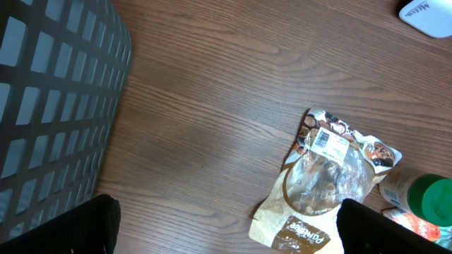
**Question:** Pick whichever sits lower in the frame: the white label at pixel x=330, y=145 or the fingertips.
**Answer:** the fingertips

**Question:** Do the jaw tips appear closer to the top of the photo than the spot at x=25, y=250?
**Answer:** yes

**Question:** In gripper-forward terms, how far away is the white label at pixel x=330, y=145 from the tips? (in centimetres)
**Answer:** 22.9

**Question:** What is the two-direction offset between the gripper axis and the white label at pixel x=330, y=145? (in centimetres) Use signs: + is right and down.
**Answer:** [+15.6, +10.5]

